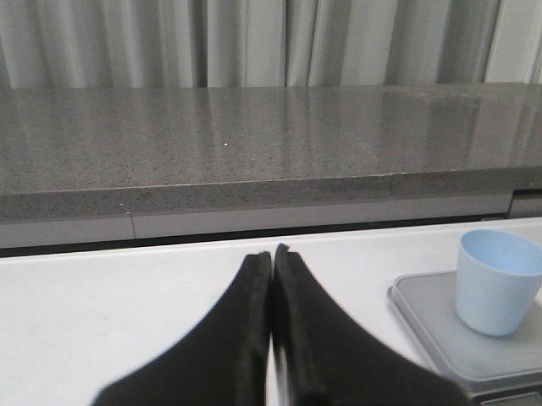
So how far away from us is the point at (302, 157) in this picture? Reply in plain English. The camera depth at the point at (302, 157) is 26 inches.
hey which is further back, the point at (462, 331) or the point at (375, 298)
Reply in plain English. From the camera's viewpoint, the farther of the point at (462, 331) and the point at (375, 298) is the point at (375, 298).
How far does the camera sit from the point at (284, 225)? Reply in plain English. From where the picture was taken, the point at (284, 225) is about 25 inches away.
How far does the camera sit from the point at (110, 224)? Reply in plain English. Relative to the camera, the point at (110, 224) sits at a depth of 23 inches.
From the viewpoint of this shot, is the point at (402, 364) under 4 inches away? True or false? True.
